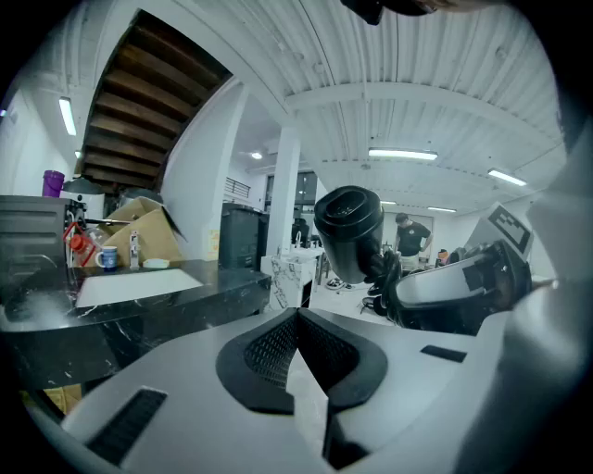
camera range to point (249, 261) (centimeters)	159.7
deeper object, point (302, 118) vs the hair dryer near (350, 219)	point (302, 118)
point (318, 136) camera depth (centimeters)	223.6
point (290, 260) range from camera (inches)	65.8
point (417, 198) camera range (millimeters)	3642
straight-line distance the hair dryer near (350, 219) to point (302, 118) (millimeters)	2518
